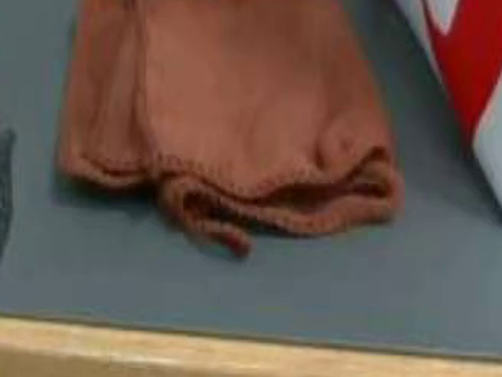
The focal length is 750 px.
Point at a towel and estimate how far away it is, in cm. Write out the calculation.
Pixel: (224, 93)
Opposite edges: (65, 95), (388, 130)
Size in the image = √((388 - 65)² + (130 - 95)²) = 325 px
Physical size ≈ 14.7 cm
Distance from the camera = focal length × physical size / size in the image = 750 × 14.7 / 325 = 33.9 cm
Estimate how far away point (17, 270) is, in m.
0.27
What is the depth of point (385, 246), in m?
0.30
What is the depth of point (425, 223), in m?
0.31
